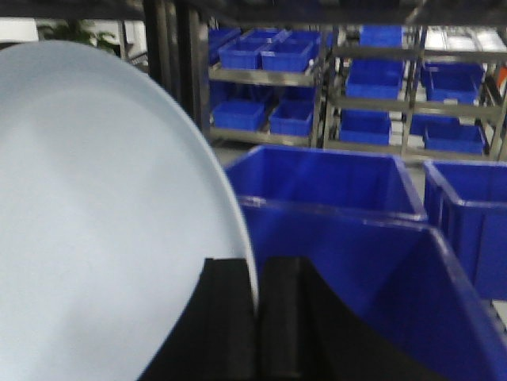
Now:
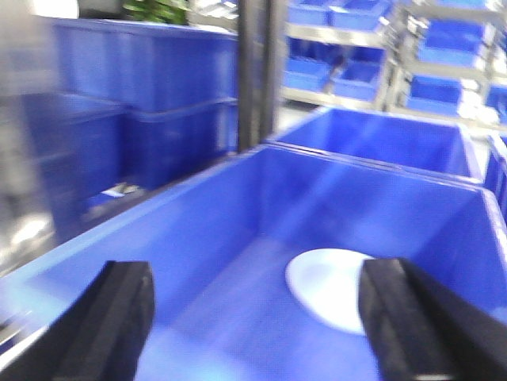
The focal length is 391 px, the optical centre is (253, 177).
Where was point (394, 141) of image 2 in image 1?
[331, 178]
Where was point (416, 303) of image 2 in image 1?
on the gripper
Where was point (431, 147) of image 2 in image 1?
[368, 181]
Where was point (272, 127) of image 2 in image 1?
hidden
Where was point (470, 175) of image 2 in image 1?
[413, 210]
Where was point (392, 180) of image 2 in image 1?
[332, 225]
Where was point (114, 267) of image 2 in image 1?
on the gripper
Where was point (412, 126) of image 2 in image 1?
[347, 161]
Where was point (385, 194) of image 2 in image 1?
[326, 242]
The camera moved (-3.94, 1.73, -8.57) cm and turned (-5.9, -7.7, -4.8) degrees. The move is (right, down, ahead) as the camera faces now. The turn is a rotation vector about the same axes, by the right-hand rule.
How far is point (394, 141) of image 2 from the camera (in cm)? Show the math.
Match in image 1: (331, 178)
Lens distortion: small
Without the rotation = (331, 178) rotated by (5.9, 7.7, 4.8) degrees = (389, 146)
Disparity in x = 389 - 394 = -5 px, too small to triangulate
Depth ≈ 95.6 cm
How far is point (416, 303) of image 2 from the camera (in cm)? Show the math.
Match in image 1: it moves with the camera, so can't triangulate
Depth ≈ 9.5 cm
